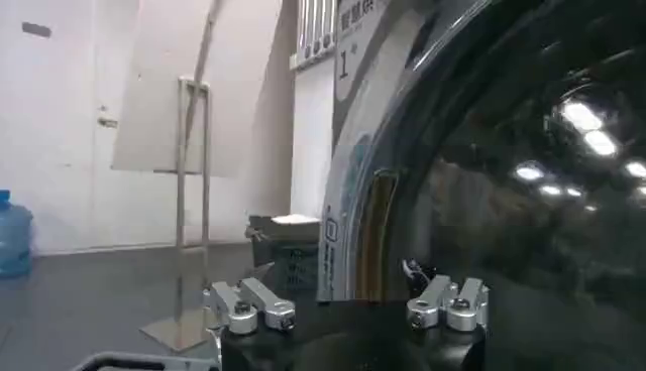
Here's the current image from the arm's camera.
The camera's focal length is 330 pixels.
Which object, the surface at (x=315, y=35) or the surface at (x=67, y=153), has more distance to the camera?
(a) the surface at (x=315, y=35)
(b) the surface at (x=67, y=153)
(b) the surface at (x=67, y=153)
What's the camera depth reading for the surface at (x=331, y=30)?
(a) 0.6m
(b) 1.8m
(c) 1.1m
(b) 1.8m
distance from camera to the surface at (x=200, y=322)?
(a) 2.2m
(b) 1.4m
(b) 1.4m
